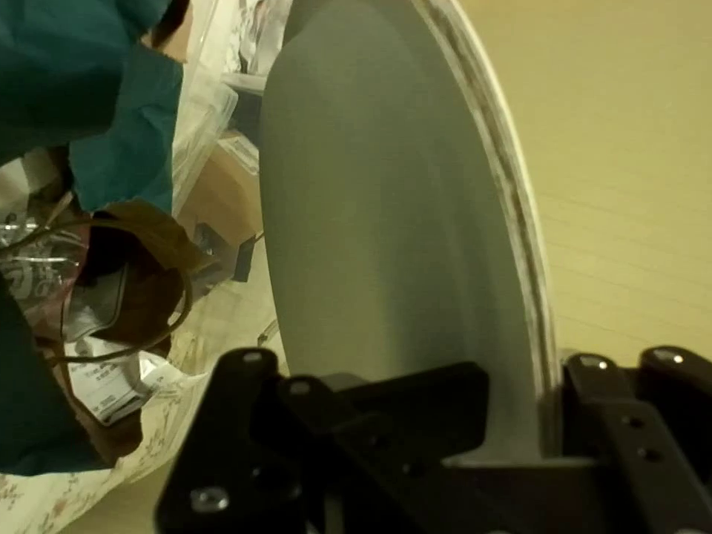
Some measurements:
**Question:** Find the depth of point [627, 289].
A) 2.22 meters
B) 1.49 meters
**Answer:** B

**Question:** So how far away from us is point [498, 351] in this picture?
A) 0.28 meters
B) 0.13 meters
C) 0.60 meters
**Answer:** B

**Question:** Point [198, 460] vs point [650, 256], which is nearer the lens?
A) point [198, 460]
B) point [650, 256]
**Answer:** A

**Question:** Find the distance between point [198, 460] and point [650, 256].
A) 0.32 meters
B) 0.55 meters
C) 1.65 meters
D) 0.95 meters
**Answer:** C

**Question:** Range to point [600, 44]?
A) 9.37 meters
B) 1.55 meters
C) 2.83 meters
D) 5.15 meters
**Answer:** B

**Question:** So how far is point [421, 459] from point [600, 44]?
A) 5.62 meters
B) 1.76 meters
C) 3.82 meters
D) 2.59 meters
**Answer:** B

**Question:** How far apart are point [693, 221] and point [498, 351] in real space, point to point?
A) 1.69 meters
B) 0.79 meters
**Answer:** A

